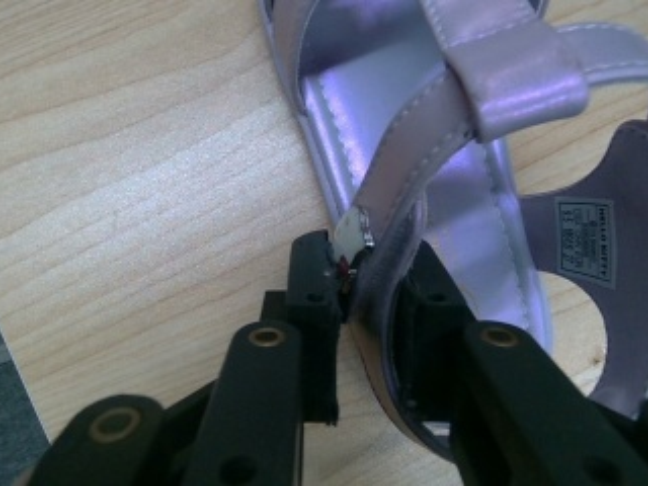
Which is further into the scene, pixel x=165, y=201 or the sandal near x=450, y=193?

pixel x=165, y=201

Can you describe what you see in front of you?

I see a shiny, pale purple sandal with stitched straps lying on a light surface with a wood-grain pattern. My black gripper jaws are positioned around one of its straps. A small patch of something dark grey shows past the edge of the surface.

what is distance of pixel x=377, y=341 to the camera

84 mm

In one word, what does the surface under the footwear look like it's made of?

Wood

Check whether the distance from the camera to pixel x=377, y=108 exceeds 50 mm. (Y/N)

Y

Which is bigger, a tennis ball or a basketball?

A basketball is bigger than a tennis ball.

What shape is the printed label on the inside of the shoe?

The label is roughly rectangular.

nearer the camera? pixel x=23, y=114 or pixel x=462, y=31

pixel x=462, y=31

